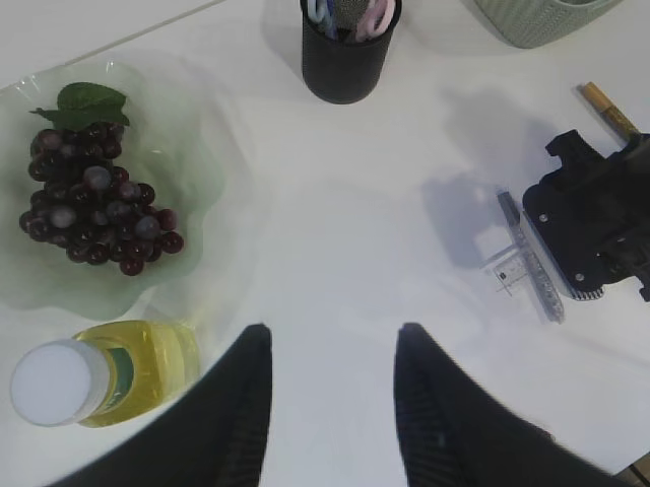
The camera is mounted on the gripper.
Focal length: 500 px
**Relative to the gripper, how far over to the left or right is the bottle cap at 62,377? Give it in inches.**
left by 5.0

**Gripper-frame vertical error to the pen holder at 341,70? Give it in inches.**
up by 1.7

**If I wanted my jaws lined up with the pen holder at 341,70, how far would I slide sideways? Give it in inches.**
right by 0.4

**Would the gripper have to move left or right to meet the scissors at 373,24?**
right

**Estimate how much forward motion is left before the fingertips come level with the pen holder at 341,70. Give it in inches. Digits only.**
14.1

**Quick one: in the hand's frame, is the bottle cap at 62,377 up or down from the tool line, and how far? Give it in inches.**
down by 3.2

